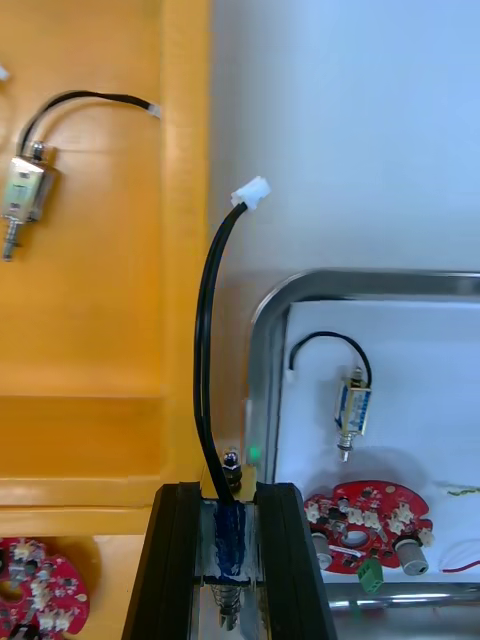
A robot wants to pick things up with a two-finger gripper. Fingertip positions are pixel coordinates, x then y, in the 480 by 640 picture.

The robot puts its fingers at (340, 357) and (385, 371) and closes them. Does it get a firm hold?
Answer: No

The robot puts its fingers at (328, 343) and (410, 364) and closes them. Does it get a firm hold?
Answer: No

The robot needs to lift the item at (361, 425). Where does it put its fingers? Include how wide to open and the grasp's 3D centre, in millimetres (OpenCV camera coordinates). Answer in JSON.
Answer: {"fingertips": [[318, 400], [377, 408]], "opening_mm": 38, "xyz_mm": [71, 57, 236]}

